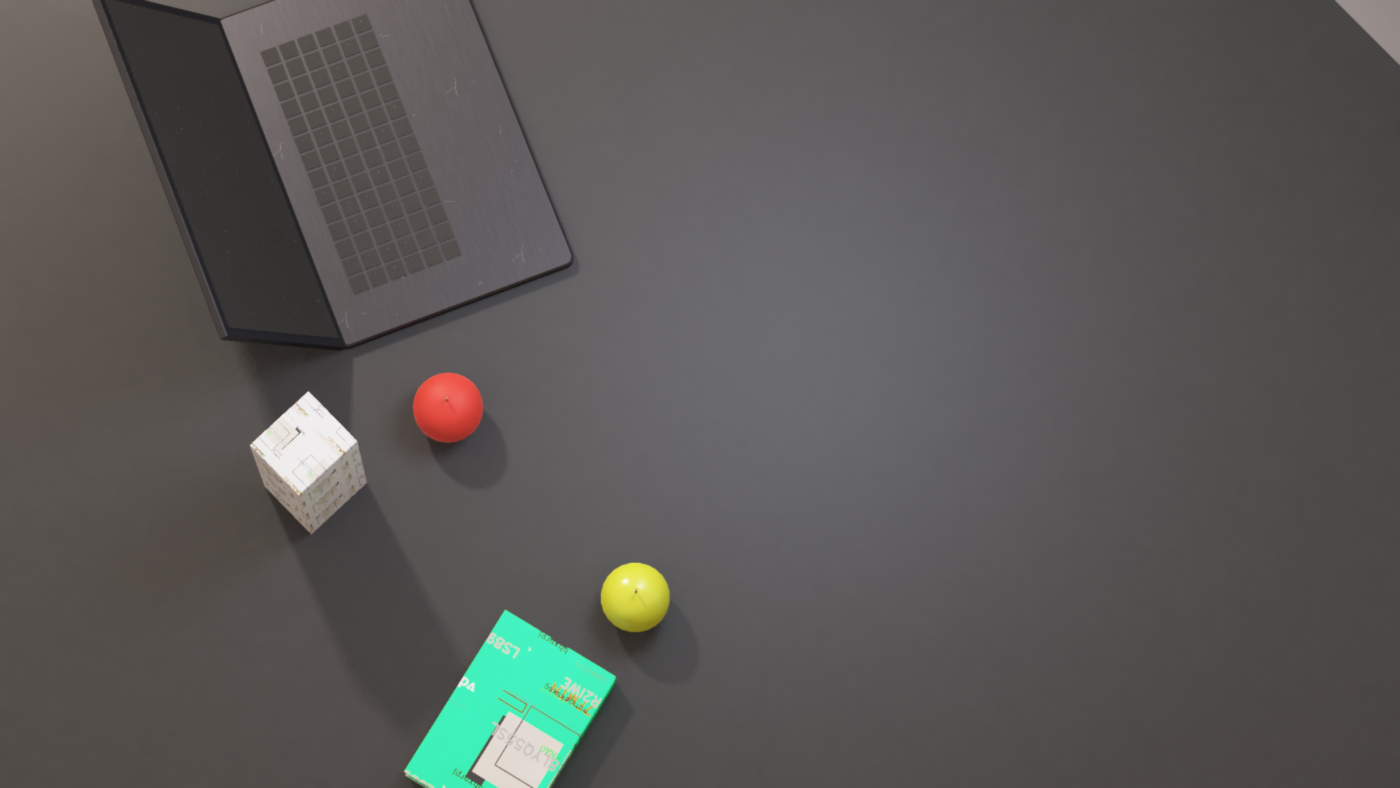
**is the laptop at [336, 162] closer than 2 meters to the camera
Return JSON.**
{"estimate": false}

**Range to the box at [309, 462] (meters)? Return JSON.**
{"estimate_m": 3.38}

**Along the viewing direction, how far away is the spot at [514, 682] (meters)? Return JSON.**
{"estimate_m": 3.50}

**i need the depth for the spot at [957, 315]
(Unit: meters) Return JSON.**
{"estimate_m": 3.63}

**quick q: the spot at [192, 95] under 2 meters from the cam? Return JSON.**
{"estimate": false}

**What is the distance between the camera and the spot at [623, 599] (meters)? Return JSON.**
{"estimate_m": 3.49}

